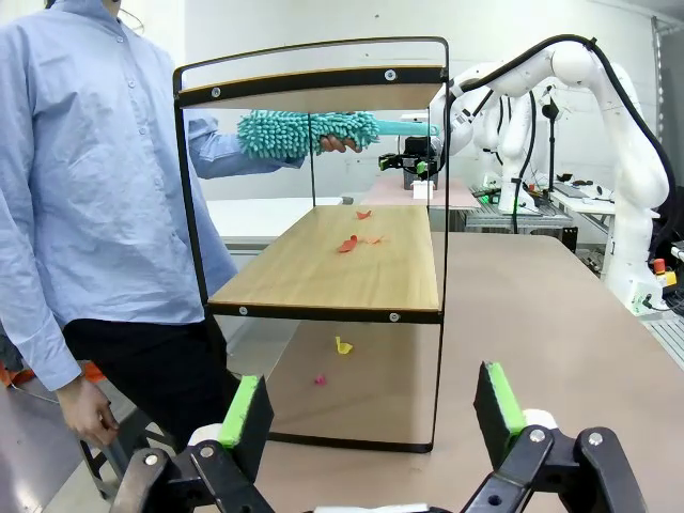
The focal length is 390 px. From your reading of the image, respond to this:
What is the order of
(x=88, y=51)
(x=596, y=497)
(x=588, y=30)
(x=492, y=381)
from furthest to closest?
(x=588, y=30) → (x=88, y=51) → (x=492, y=381) → (x=596, y=497)

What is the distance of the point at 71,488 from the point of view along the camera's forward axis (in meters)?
1.099

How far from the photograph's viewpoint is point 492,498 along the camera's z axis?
0.072m

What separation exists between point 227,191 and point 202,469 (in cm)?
229.6

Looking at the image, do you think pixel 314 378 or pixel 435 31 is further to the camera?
pixel 435 31

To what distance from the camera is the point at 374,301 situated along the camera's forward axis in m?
0.315

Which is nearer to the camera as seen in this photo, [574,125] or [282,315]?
[282,315]

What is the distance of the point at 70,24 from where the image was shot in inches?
14.58

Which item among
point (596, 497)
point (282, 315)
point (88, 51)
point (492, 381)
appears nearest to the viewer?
point (596, 497)

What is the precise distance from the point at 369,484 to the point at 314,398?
0.478 ft

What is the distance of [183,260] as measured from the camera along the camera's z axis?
1.981 feet

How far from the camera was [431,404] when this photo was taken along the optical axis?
41.9 cm

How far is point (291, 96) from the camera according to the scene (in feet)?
0.934

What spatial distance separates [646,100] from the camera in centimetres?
283.9

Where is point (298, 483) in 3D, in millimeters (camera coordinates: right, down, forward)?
(-41, 206, 319)

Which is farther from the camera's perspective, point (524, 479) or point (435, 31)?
point (435, 31)

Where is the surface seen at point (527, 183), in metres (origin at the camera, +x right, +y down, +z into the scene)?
(1.233, -0.528, 2.344)

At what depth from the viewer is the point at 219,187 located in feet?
7.027

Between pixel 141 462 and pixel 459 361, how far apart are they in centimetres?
46.6

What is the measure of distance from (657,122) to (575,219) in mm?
2588

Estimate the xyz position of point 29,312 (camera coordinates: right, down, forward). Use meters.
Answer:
(-0.399, 0.064, 0.376)

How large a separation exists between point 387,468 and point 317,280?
195mm

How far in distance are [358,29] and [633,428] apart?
3634 mm
